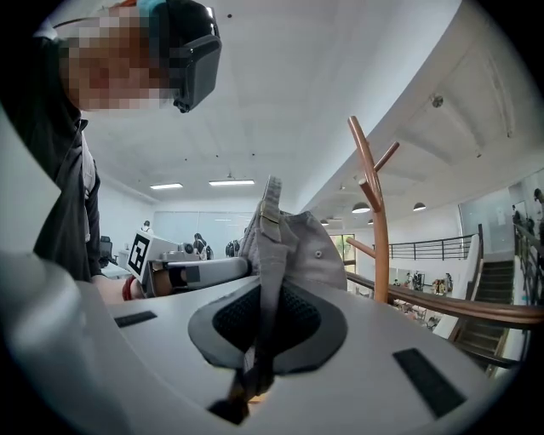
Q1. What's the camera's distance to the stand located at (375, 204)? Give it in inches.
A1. 9.2 in.

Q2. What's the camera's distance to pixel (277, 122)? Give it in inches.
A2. 91.5 in.

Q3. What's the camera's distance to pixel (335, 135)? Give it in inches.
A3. 53.0 in.

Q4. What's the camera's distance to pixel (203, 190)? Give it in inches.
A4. 177.6 in.

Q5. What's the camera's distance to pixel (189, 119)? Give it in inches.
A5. 79.1 in.

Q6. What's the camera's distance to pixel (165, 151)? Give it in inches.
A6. 106.5 in.

